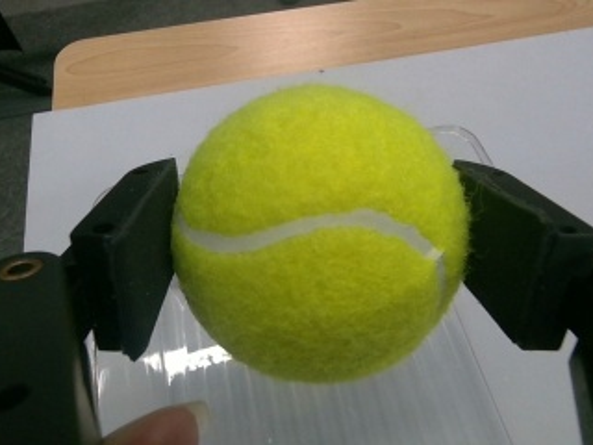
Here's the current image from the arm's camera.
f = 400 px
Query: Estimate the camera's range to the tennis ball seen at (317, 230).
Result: 7.8 centimetres.
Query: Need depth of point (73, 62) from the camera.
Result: 30.8 centimetres.
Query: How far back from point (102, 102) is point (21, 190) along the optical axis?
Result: 73.3 centimetres.
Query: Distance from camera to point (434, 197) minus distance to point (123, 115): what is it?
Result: -18.0 centimetres.
